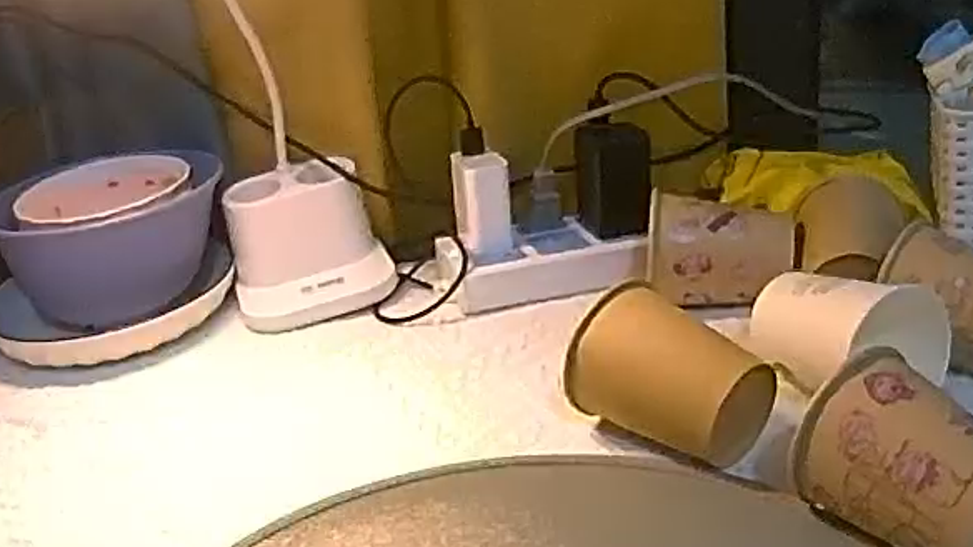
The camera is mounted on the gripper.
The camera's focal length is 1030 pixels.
Turn the picture a quarter turn clockwise: would the plain brown cup @ [668, 371] be below or above the brown printed cup @ [913, 461]? Answer: above
Viewing this photo on a small screen that starts at the top and scrolls down, which of the brown printed cup @ [913, 461] or the plain brown cup @ [668, 371] comes into view last? Answer: the brown printed cup
Which side, left or right, should the arm veer to avoid clipping the purple bowl @ [105, 244]? Answer: right
As a shutter curtain closes across the frame starting from the right, which is hidden last, the plain brown cup @ [668, 371] or the brown printed cup @ [913, 461]? Answer: the plain brown cup
